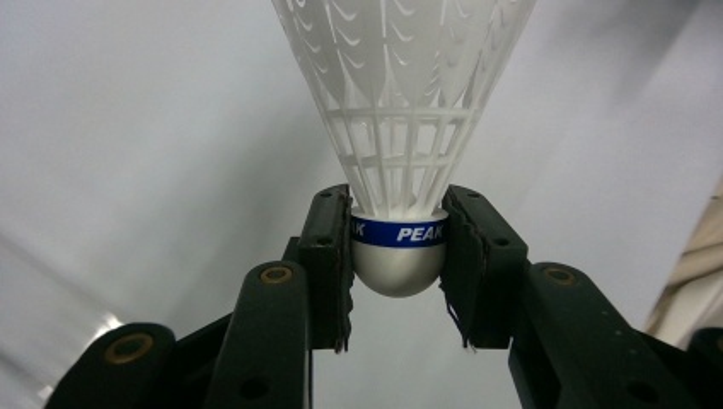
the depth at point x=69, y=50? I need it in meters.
About 0.221m from the camera.

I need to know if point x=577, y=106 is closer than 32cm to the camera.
yes

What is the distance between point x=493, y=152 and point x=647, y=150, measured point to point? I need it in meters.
approx 0.103m

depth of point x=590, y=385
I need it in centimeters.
About 4.6cm from the camera.

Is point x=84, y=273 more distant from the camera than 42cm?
no

